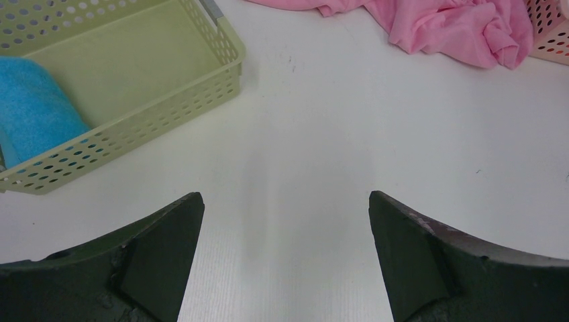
Q1. Advance the TCP 0.2 m along its approach direction: would it remain short of the bright blue towel at <42, 123>? Return a boolean.
A1. false

Q2. Left/right offset of the bright blue towel at <42, 123> with respect to the end effector?
A2. 0.255 m to the left

